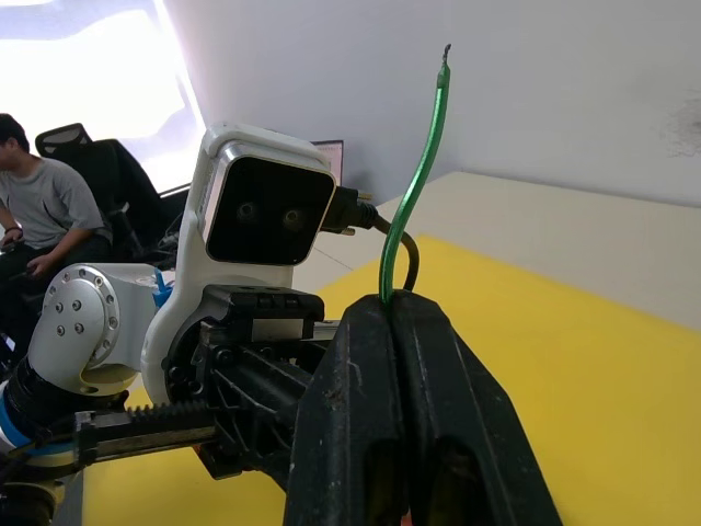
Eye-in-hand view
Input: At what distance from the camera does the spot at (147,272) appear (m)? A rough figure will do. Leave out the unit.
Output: 0.23
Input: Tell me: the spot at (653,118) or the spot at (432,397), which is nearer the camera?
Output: spot at (432,397)
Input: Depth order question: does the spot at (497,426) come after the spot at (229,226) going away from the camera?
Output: No
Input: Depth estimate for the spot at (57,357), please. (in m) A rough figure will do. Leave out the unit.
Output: 0.23
